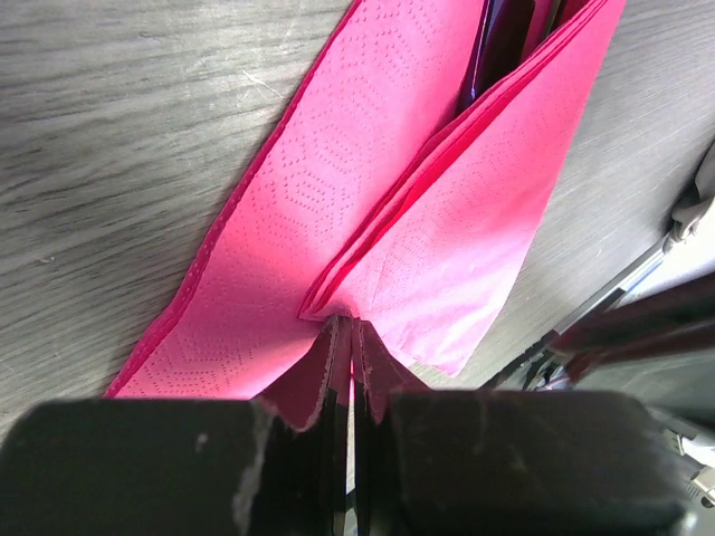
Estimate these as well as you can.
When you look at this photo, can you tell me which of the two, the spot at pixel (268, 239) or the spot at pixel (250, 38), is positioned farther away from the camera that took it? That would be the spot at pixel (268, 239).
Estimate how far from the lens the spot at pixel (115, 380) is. About 4.0 inches from the camera.
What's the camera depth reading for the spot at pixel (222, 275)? Close to 4.0 inches.
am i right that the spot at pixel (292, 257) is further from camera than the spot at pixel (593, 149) no
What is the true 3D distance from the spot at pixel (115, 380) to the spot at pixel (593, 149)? It comes to 8.8 inches.
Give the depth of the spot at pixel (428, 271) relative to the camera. 6.0 inches, roughly.
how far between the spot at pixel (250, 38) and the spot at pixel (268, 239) Close to 1.7 inches.
